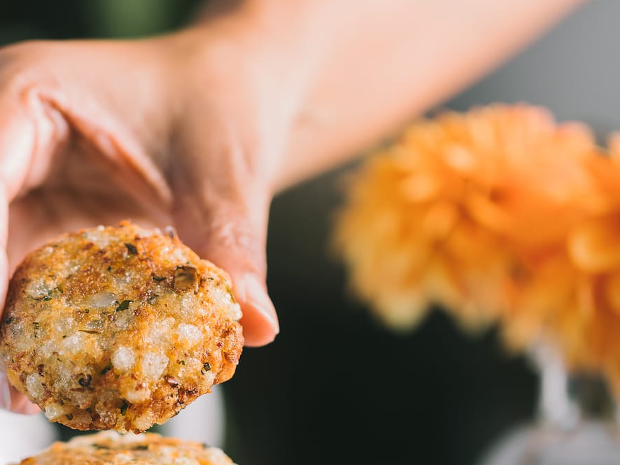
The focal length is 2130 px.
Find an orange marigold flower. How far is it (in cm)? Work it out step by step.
Position in the image: (464, 212)
Endpoints: (352, 282), (589, 135)
Apparent size = √((589 − 352)² + (282 − 135)²) = 279 px
True size ≈ 9.6 cm
Depth = focal length × true size ÷ apparent size = 2130 × 9.6 ÷ 279 = 73.3 cm
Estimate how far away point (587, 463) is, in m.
0.729
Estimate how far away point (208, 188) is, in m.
0.636
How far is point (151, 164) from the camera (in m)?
0.660
